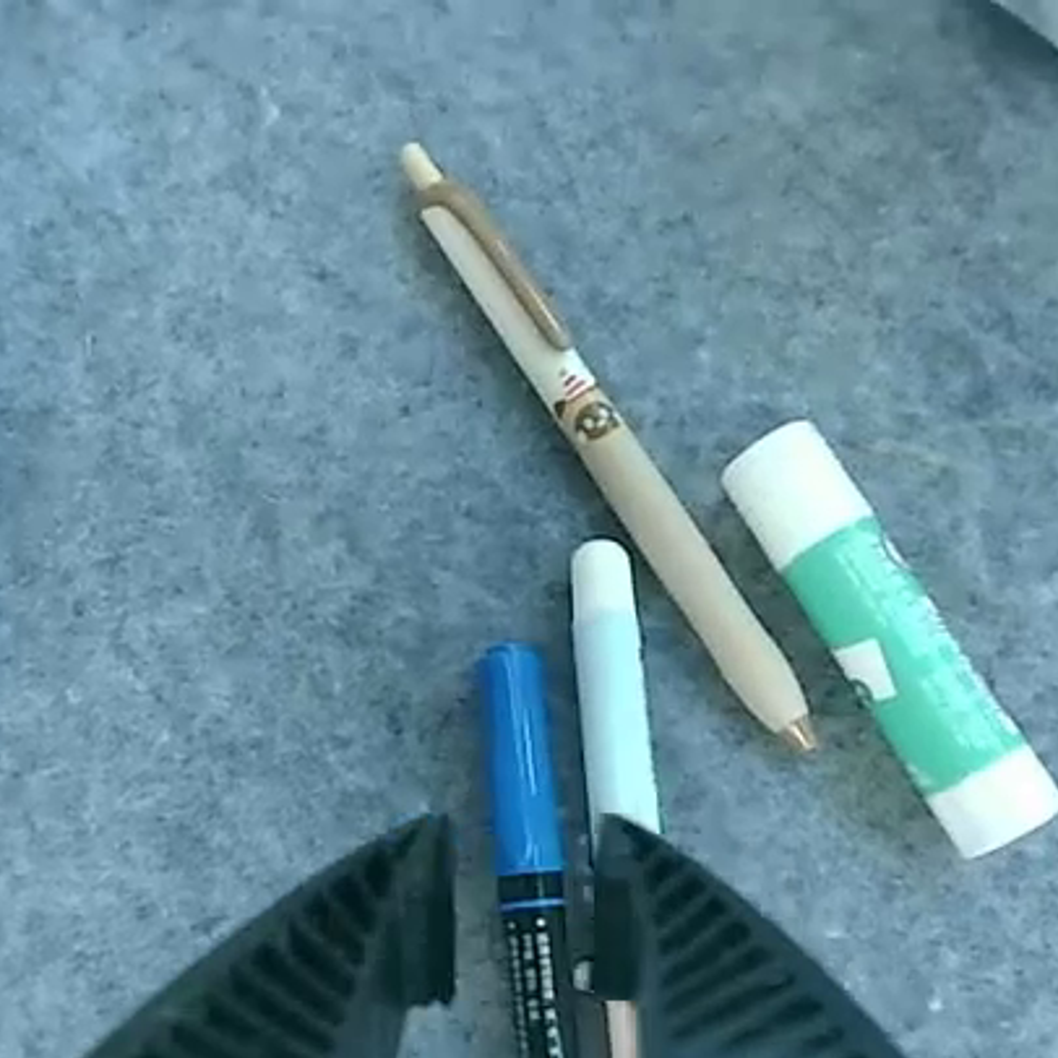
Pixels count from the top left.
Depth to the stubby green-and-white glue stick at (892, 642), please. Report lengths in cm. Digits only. 19.9
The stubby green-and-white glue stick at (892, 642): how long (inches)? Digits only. 3.1
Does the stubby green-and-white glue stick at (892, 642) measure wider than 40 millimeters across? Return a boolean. false
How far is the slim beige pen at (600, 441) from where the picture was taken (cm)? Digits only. 21.7
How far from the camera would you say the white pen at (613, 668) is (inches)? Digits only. 8.1
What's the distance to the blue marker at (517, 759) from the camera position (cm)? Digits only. 20.2
